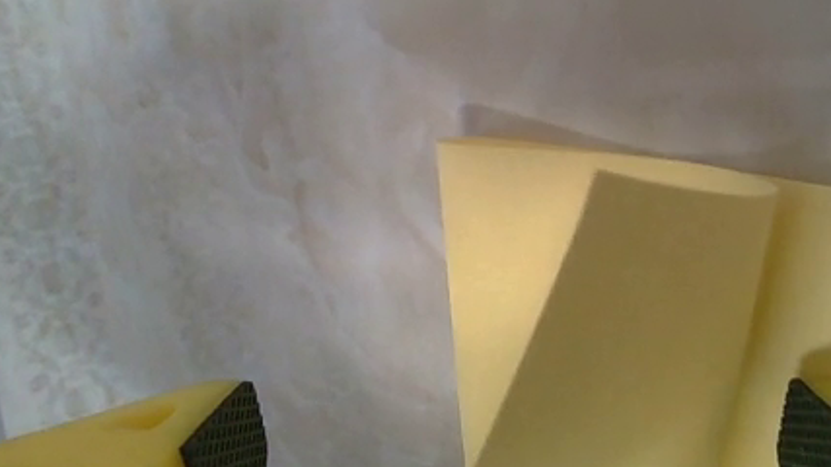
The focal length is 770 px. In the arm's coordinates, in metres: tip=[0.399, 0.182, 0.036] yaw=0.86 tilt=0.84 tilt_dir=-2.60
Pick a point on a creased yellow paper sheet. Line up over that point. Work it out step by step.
Creased yellow paper sheet: pixel (643, 300)
Spot straight below the gripper: (647, 349)
Gap right in the picture: about -0.001 m
Gap up in the picture: about 0.007 m
Picture right, in the arm's axes = (cos(yaw), sin(yaw)) = (cos(0.86), sin(0.86)) = (0.652, 0.758)
Picture up, in the arm's axes = (-sin(yaw), cos(yaw)) = (-0.758, 0.652)
Move = gap right * picture right + gap up * picture up = -0.001 * (0.652, 0.758) + 0.007 * (-0.758, 0.652) = (-0.006, 0.004) m
New position = tip + move = (0.399, 0.182) + (-0.006, 0.004) = (0.393, 0.186) m
Distance to move = sqrt((-0.006)^2 + 0.004^2) = 0.007 m
Lined up before the move (within 0.02 m)? 0.007 < 0.02, so yes
